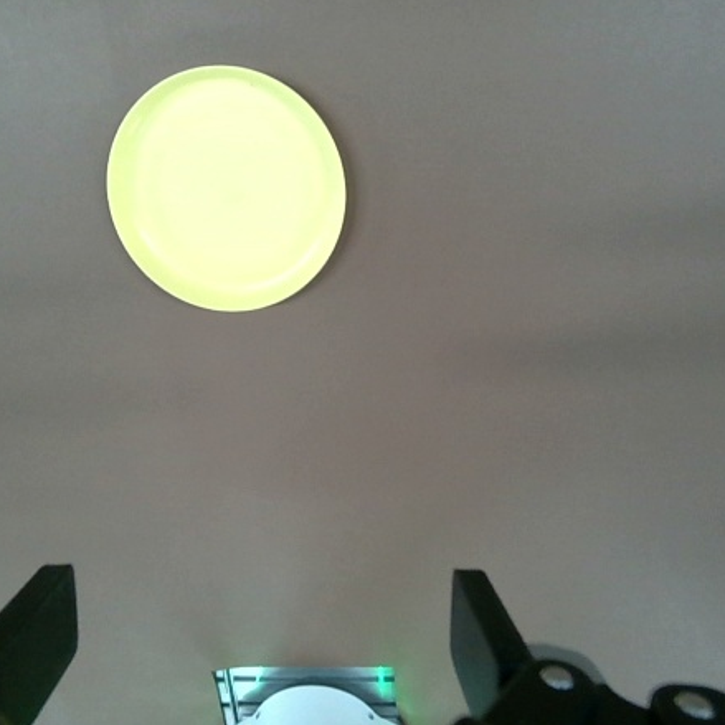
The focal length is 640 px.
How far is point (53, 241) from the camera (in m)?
0.531
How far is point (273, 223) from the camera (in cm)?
50.7
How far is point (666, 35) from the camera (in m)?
0.440
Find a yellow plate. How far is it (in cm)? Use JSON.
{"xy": [227, 180], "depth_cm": 50.0}
